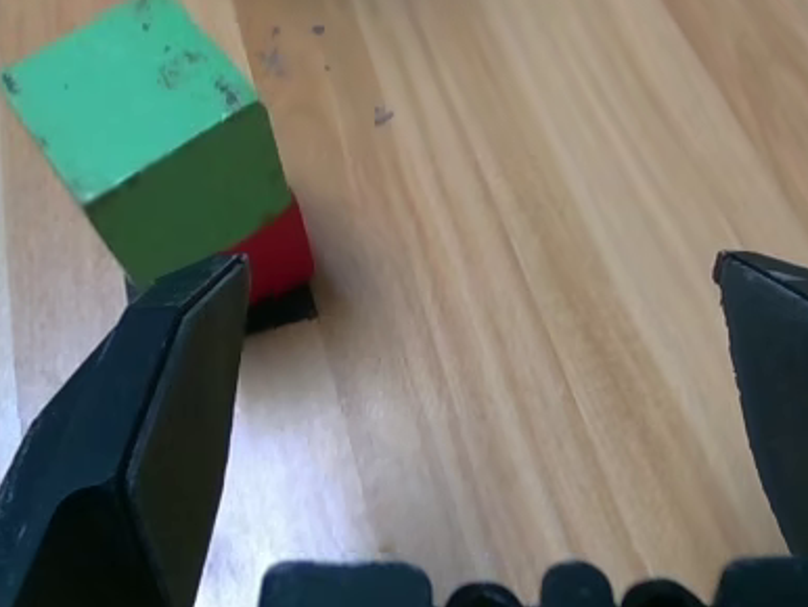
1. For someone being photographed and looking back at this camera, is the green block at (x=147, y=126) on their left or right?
right
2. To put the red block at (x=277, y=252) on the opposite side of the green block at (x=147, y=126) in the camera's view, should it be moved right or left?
left
